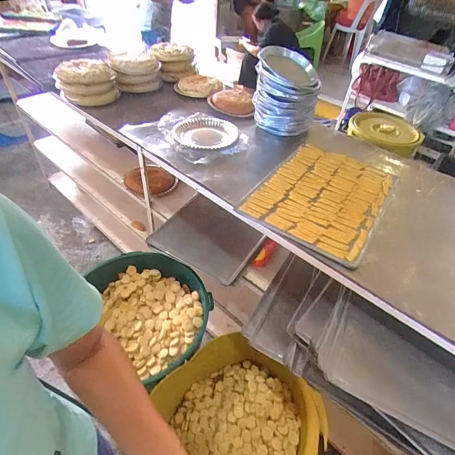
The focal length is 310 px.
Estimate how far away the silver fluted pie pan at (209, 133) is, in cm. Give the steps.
Opposite edges: (171, 131), (239, 135)
Physical size ≈ 23.8 cm
Size in pixels = √((239 − 171)² + (135 − 131)²) = 68 px
Depth = focal length × physical size / size in pixels = 310 × 23.8 / 68 = 108.5 cm
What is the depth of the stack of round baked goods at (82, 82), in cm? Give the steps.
Opposite edges: (53, 77), (117, 77)
Physical size ≈ 25.8 cm
Size in pixels = 117 − 53 = 64 px
Depth = focal length × physical size / size in pixels = 310 × 25.8 / 64 = 125.0 cm
